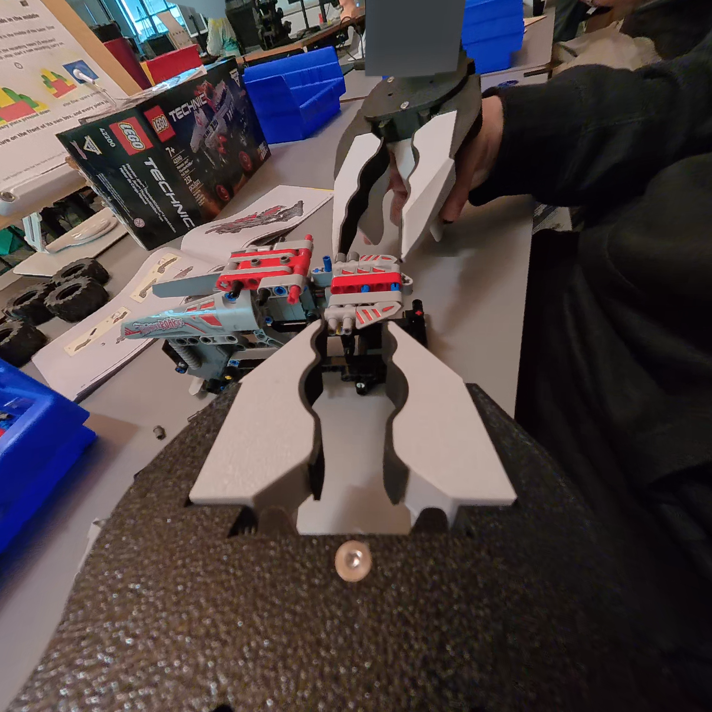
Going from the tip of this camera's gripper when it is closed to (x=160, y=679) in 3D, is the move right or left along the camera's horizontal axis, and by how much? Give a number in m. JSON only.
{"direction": "left", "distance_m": 0.025}

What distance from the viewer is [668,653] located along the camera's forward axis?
0.530 feet

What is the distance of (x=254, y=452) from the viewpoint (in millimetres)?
73

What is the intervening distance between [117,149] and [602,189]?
506 millimetres

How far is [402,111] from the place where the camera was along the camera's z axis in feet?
0.66

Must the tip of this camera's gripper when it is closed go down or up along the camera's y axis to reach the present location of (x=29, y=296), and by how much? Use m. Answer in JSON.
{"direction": "up", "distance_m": 0.059}

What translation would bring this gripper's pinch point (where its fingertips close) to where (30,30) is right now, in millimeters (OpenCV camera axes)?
(-411, -398, 225)

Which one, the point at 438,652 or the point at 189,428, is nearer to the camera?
the point at 438,652

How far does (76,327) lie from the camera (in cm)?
33.1

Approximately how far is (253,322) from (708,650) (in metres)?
0.29

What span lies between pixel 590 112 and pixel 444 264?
147 mm

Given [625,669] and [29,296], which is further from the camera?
[29,296]

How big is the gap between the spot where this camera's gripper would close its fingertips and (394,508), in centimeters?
9.6

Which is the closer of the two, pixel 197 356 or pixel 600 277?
pixel 197 356

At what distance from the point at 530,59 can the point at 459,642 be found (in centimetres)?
93.5

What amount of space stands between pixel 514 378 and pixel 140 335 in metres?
0.23

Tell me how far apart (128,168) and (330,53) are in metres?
0.54

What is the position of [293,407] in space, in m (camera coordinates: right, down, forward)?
(-0.018, 0.015, 0.086)

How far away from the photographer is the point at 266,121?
60.1cm

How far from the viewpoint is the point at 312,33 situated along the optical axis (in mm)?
2806

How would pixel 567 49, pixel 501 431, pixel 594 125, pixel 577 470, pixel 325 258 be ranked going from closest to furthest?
pixel 501 431 < pixel 325 258 < pixel 577 470 < pixel 594 125 < pixel 567 49

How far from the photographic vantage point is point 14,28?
0.37 metres

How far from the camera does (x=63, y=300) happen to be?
32.7cm

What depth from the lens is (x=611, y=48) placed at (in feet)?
2.77

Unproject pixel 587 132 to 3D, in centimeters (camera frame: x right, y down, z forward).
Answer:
(17.8, -17.2, 22.9)

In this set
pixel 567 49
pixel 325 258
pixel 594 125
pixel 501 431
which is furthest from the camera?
pixel 567 49

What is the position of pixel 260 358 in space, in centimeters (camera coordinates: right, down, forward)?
(-5.8, 0.1, 18.2)
